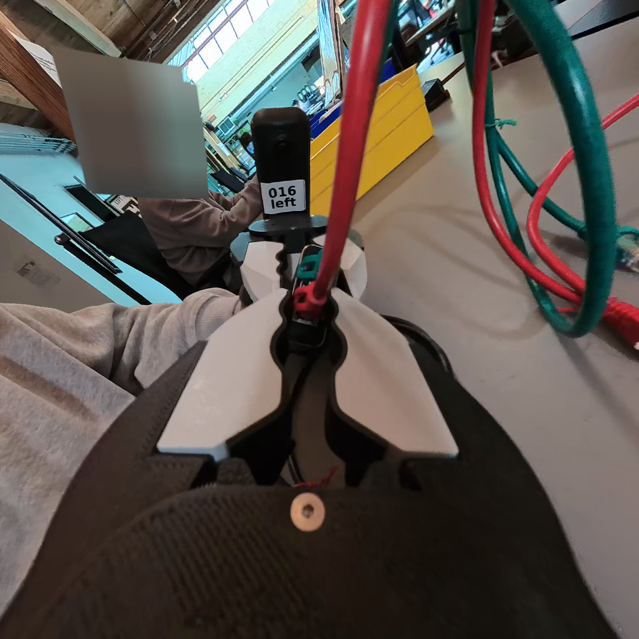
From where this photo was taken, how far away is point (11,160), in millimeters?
3586

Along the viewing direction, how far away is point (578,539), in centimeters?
11.2

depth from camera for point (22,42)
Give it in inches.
49.4

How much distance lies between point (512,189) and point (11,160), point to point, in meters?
5.682

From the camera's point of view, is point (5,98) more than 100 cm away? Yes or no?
yes

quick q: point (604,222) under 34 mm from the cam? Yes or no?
no

